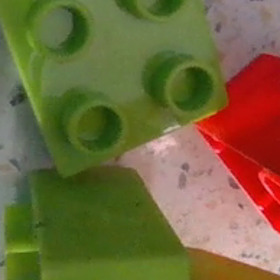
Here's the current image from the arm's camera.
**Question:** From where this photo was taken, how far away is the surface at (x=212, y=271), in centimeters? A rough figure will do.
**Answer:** 8

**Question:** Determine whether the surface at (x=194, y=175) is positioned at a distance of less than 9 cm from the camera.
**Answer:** No

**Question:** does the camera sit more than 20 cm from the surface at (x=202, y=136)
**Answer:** No

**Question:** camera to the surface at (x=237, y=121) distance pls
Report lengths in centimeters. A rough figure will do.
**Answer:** 10

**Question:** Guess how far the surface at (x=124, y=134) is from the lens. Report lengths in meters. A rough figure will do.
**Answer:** 0.09

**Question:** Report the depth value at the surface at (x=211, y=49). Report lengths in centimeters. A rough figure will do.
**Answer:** 9

